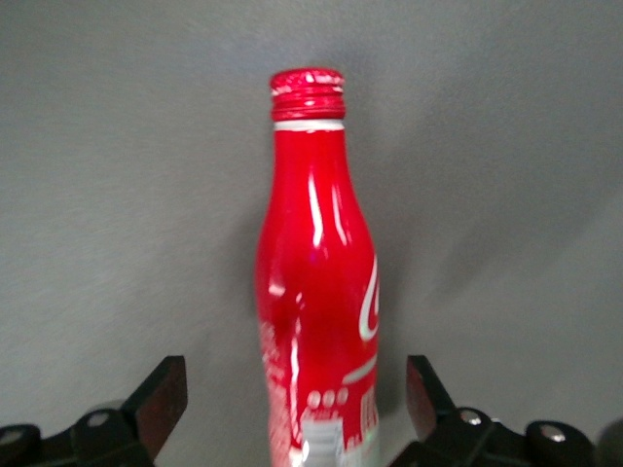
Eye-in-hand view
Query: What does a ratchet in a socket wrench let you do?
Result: It lets you keep turning a fastener in one direction without taking the wrench off after each swing.
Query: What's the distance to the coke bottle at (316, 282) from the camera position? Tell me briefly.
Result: Estimated at 12.7 centimeters.
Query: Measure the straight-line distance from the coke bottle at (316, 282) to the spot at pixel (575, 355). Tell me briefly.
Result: 16.0 centimeters
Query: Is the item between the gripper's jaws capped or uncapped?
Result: It is capped.
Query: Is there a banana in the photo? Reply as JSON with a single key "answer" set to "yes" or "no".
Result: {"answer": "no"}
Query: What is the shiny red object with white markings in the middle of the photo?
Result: It is a bottle with a screw cap.
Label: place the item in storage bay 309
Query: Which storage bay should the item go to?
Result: Storage bay 309
